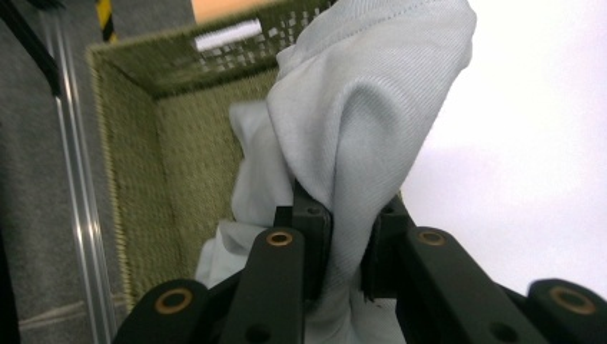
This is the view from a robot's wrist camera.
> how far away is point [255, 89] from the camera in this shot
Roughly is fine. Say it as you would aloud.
Forty centimetres
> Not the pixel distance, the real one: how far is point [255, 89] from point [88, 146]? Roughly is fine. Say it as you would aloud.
One hundred one centimetres
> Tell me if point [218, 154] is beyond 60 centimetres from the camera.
No
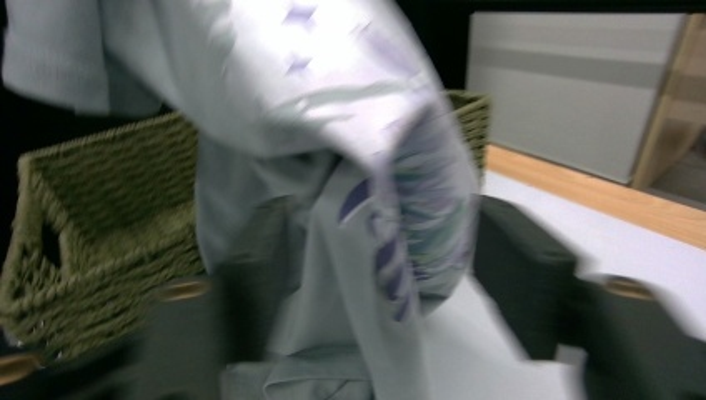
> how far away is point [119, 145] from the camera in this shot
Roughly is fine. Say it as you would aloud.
Thirty-nine centimetres
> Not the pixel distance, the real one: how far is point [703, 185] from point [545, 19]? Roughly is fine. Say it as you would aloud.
Eighty-six centimetres
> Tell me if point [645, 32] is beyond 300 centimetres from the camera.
No
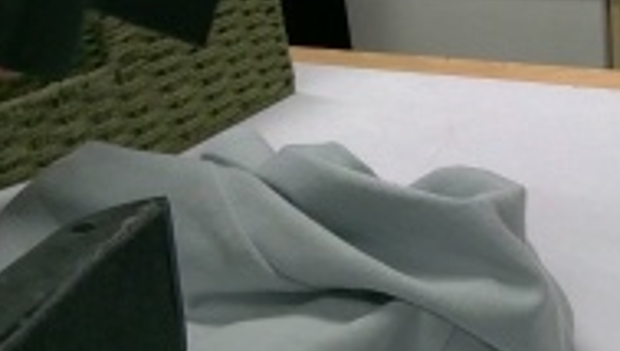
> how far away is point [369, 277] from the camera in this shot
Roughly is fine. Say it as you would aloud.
Twenty centimetres
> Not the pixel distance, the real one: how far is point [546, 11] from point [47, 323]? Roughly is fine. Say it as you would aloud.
One hundred sixty-five centimetres
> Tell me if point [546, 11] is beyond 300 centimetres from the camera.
No
